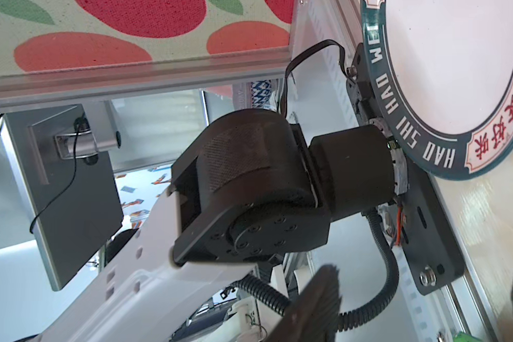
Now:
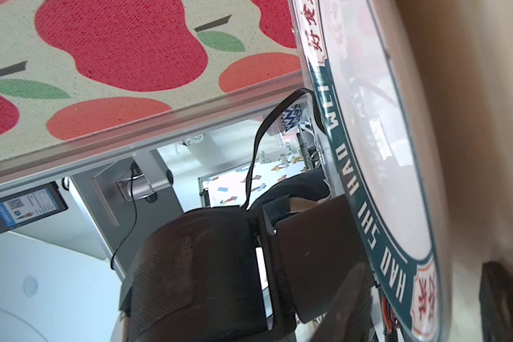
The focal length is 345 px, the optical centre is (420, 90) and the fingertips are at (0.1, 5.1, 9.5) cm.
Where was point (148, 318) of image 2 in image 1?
[233, 171]
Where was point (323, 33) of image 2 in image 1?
out of view
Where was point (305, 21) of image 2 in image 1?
out of view
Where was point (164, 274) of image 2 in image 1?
[242, 143]
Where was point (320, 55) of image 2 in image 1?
out of view
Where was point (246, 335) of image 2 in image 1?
[303, 206]
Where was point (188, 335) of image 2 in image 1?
[268, 188]
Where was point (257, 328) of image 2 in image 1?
[311, 202]
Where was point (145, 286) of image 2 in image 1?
[224, 151]
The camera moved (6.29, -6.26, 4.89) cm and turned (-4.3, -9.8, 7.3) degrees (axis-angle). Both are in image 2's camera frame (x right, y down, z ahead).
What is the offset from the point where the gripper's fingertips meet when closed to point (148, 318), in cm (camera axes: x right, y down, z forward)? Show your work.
Match in image 1: (233, 171)
Lens distortion: small
Corrected for the turn = (233, 171) rotated by (4.3, 9.8, -7.3) degrees = (315, 157)
Disparity in x = 315 − 148 = 167 px
Pixels from centre = 315 − 420 = -105 px
Depth = (focal length × move right − pixels from centre × move ahead) / disparity = (345 × 6.29 − (-105) × 4.89) / 167 = (2170.05 − (-513.45)) / 167 = 2683.5 / 167 = 16.1 cm
Right of the camera ≈ -12.8 cm
Down from the camera ≈ 10.0 cm
From the fingertips = (right, down, depth) − fingertips = (-12.8, 10.0, 16.1) − (0.1, 5.1, 9.5) = (-12.9, 4.9, 6.6) cm
Would the fingertips close on that exact spot? no
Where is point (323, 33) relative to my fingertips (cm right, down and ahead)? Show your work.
Match in image 1: out of view, so can't triangulate
Estimated depth ≈ 17.3 cm
Right of the camera ≈ -4.9 cm
Down from the camera ≈ -2.7 cm
From the fingertips = (right, down, depth) − fingertips = (-4.9, -2.7, 17.3) − (0.1, 5.1, 9.5) = (-5.0, -7.8, 7.8) cm
Would the fingertips close on that exact spot? no
